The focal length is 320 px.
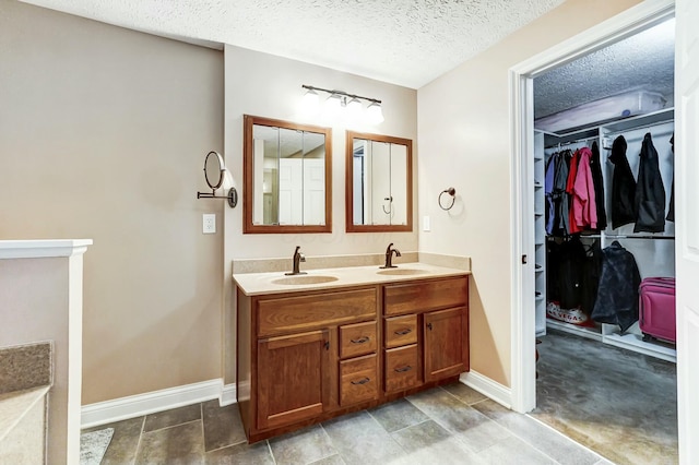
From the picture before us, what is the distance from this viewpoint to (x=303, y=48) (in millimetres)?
2154

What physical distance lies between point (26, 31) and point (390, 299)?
2490 millimetres

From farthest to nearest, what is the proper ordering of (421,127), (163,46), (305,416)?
1. (421,127)
2. (163,46)
3. (305,416)

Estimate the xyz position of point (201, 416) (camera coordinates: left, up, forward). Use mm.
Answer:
(886, -1102, 1937)

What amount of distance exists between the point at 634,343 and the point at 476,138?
95.5 inches

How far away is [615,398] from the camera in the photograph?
2.06m

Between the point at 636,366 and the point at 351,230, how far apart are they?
248 centimetres

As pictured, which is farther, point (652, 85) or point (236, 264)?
point (652, 85)

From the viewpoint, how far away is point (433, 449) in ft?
5.32

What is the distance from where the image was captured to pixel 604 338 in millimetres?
3070

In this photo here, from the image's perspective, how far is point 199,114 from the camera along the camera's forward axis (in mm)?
2125

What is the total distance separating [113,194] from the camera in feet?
6.27

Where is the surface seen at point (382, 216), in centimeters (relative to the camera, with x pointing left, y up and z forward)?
(-27, 13, 263)

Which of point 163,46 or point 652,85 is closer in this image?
point 163,46

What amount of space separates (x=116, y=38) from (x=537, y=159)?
357 centimetres

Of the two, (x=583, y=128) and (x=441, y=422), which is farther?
(x=583, y=128)

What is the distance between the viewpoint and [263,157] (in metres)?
2.20

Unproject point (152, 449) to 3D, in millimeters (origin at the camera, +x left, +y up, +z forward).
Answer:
(996, -1095, 1634)

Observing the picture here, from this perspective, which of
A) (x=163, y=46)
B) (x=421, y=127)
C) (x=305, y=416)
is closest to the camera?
(x=305, y=416)

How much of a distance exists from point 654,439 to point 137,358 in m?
2.89

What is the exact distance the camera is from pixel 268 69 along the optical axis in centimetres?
222

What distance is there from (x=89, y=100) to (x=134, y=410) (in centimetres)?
184

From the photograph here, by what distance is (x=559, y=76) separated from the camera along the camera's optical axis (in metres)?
2.66
